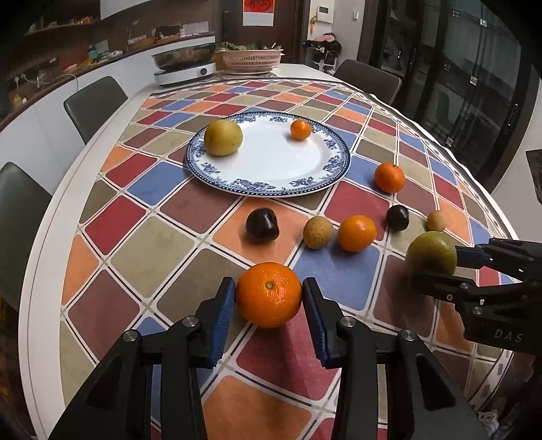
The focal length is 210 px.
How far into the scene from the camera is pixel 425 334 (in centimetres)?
12.5

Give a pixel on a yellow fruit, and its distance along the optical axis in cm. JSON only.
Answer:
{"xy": [223, 136], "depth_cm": 22.3}

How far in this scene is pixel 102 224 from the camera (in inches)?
7.22

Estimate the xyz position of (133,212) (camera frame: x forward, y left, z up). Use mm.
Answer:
(196, 150, 20)

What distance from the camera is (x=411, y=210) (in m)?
0.21

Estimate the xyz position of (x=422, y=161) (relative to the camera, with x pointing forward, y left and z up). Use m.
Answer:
(0.297, -0.288, 0.129)

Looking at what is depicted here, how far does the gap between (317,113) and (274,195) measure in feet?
0.95

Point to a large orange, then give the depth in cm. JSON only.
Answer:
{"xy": [269, 294], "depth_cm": 10.7}

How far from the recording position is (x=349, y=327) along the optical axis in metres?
0.07

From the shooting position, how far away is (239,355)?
12.2 cm

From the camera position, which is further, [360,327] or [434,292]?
[434,292]

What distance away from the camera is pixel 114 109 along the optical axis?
1.882 ft

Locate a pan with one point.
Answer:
[185, 56]

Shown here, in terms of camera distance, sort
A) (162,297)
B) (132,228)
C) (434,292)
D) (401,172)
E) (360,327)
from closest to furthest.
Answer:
(360,327) < (434,292) < (162,297) < (132,228) < (401,172)

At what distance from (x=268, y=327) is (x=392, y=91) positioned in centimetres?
84.1

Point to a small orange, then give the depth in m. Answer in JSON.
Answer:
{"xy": [300, 129], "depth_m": 0.268}

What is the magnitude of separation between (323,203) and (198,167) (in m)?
0.14

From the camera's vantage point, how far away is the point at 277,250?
0.572ft

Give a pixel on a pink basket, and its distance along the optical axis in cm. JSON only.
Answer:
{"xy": [252, 61], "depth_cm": 55.1}

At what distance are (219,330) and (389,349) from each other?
72 millimetres

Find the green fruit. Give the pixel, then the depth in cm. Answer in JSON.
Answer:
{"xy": [432, 252], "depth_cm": 12.2}

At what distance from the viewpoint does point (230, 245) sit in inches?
6.90

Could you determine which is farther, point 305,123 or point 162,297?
point 305,123
